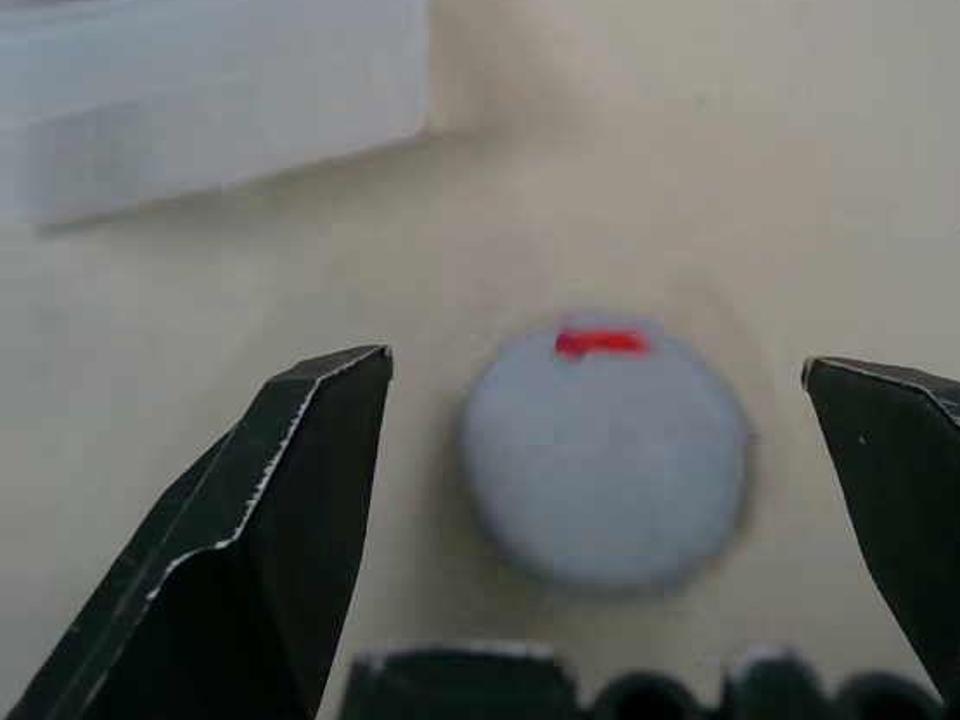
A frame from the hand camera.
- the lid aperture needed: 5 cm
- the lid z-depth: 12 cm
